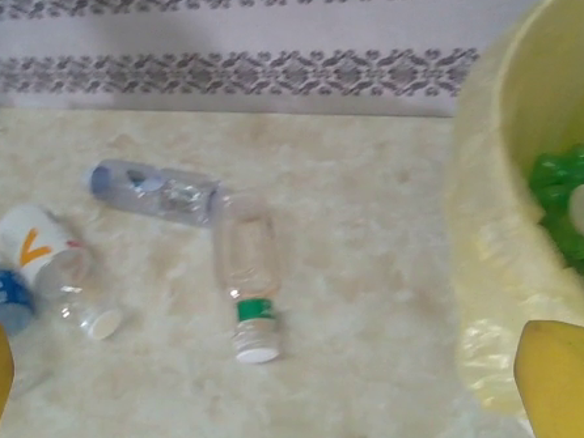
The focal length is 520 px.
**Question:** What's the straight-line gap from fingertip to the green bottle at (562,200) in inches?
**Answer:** 12.6 inches

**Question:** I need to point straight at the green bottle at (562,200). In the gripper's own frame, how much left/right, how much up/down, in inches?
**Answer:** 8.0 inches to the right, 4.1 inches down

